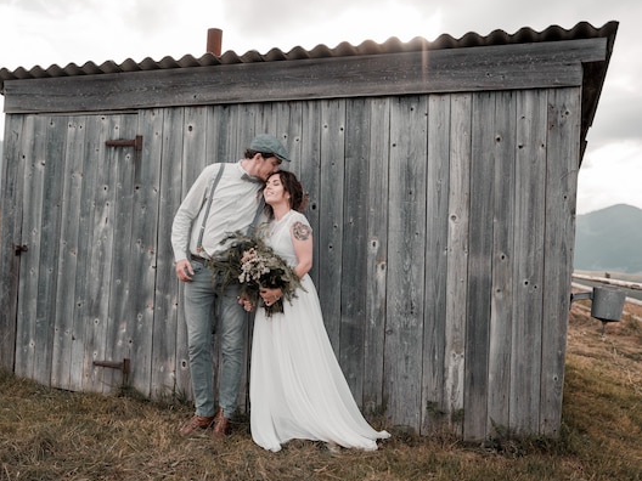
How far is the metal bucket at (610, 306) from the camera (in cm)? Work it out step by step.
Edge pixels: (606, 287), (606, 322)
True size ≈ 28.8 cm
Apparent size = 322 - 287 = 35 px
Focal length ≈ 540 px
Depth = focal length · true size / apparent size = 540 · 28.8 / 35 = 444.3 cm
